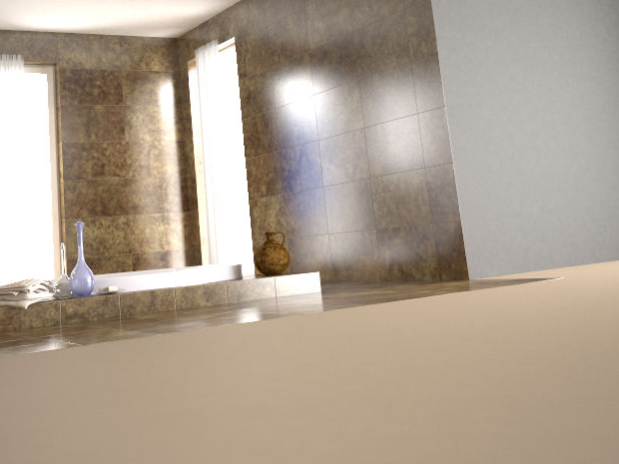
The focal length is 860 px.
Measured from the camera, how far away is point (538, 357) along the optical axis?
2.12m

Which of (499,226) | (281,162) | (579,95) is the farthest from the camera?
(281,162)

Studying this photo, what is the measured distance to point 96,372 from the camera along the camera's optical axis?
8.35 ft

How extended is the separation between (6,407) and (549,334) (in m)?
1.43

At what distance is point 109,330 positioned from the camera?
3982mm

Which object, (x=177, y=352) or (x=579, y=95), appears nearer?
(x=177, y=352)

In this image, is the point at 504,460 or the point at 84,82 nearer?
the point at 504,460

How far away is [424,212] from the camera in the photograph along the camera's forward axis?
574 centimetres

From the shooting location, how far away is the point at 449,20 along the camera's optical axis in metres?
5.55

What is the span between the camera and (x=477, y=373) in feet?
6.46

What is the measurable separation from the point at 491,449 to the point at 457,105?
14.5 ft

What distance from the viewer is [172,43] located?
8647 mm

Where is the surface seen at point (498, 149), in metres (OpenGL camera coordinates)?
(1.23, 0.54, -5.69)

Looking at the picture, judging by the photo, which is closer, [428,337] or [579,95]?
[428,337]

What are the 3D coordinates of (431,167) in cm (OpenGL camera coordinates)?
(79, 42, -564)

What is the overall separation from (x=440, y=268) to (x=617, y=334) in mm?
3263

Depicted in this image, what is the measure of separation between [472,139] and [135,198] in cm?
390

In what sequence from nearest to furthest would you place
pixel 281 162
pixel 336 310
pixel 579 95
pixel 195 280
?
1. pixel 336 310
2. pixel 195 280
3. pixel 579 95
4. pixel 281 162

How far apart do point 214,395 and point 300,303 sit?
2.68 m

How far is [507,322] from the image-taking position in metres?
2.91

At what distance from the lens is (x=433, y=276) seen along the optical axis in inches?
225

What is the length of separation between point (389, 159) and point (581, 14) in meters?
1.84

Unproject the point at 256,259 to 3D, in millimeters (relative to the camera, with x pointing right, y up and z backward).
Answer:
(-342, -166, -5608)
